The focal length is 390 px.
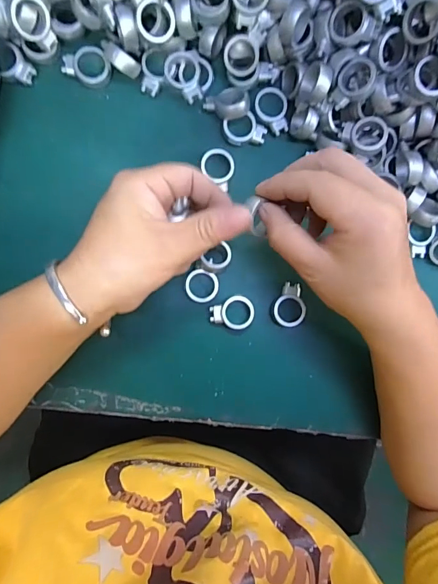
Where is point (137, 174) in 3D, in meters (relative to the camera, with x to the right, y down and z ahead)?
(-0.047, -0.067, 0.230)

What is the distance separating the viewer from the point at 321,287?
9.35 inches

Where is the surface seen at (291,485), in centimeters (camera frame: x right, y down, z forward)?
(8.2, 22.0, 43.1)

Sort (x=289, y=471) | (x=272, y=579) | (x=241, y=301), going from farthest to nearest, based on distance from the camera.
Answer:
(x=289, y=471)
(x=241, y=301)
(x=272, y=579)

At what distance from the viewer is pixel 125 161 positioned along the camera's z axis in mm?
310

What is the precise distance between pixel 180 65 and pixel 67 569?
325 mm

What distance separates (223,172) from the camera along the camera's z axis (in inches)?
12.19

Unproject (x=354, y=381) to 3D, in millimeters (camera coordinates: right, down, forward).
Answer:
(112, 74, 314)

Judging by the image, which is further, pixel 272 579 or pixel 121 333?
pixel 121 333

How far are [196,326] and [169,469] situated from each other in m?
0.10

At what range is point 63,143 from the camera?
305 mm

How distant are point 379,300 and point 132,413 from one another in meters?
0.20

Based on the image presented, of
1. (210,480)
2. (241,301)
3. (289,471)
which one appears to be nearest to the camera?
(210,480)

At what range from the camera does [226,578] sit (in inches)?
8.03

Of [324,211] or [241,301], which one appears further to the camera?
[241,301]

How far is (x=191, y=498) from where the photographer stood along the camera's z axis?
254mm

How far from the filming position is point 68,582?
0.17m

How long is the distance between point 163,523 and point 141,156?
25.9cm

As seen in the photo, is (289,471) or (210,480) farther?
(289,471)

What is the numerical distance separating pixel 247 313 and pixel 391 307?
111 millimetres

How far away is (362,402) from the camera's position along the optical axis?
31.4cm

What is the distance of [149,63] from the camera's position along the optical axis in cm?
30.1

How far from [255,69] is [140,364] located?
0.787 ft
